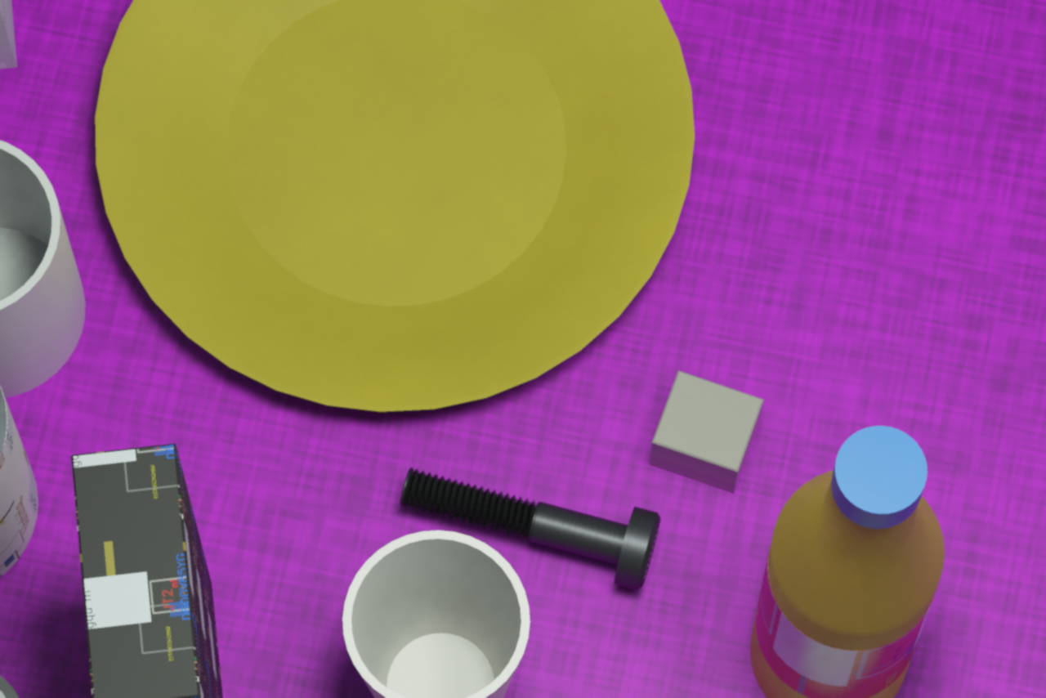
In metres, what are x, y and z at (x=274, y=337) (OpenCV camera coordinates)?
(-0.096, -0.004, 1.566)

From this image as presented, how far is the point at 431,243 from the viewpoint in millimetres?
1591

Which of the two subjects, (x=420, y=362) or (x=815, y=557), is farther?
(x=420, y=362)

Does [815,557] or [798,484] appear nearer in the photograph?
[815,557]

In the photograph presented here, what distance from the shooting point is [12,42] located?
1.610m

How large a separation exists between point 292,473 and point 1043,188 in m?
0.317

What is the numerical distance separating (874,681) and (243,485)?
10.25 inches

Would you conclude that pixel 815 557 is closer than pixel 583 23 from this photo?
Yes

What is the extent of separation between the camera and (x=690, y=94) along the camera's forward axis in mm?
1590

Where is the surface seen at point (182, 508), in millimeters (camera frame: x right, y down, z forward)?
(-115, 54, 1380)

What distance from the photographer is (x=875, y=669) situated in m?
1.456

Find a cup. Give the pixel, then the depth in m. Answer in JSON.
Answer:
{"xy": [436, 619], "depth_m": 1.526}

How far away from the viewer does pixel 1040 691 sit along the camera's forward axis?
1537mm

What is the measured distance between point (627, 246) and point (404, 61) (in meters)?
0.122

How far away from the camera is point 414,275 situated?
158.7 cm

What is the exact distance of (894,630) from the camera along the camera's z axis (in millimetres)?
1409

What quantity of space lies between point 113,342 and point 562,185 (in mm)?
186

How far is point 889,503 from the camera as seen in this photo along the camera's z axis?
1.320m

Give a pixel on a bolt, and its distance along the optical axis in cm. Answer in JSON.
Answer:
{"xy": [542, 523], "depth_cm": 153.5}
